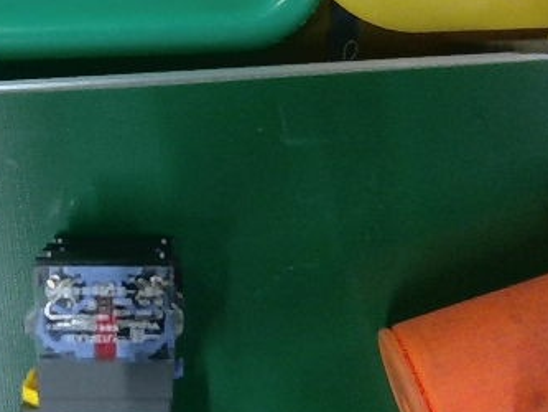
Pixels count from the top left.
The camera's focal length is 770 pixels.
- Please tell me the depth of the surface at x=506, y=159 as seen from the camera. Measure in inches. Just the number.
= 7.9
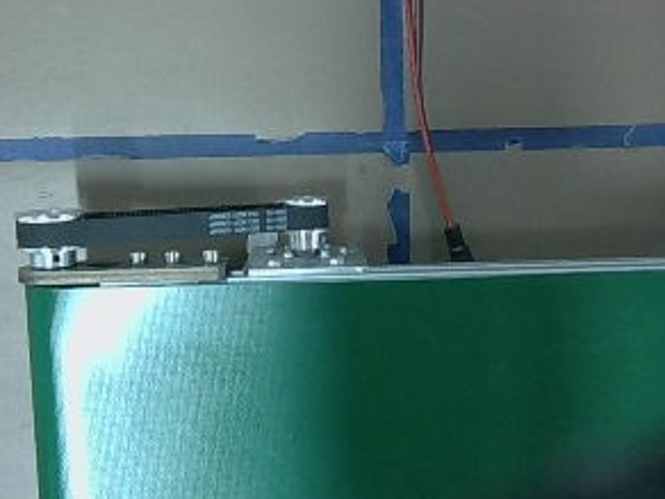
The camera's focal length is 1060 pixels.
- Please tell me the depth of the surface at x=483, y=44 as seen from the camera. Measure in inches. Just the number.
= 18.5
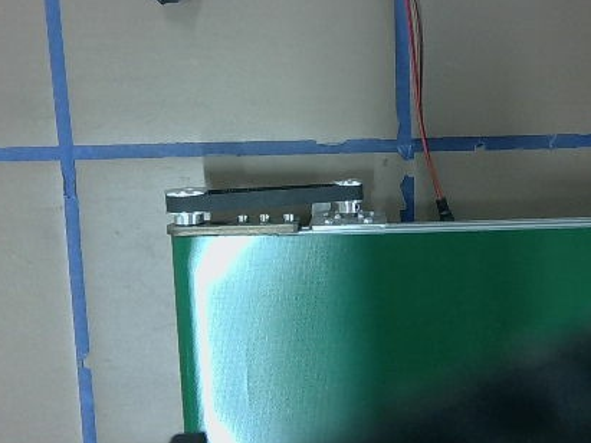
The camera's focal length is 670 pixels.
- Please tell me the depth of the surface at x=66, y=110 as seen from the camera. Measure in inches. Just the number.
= 19.1
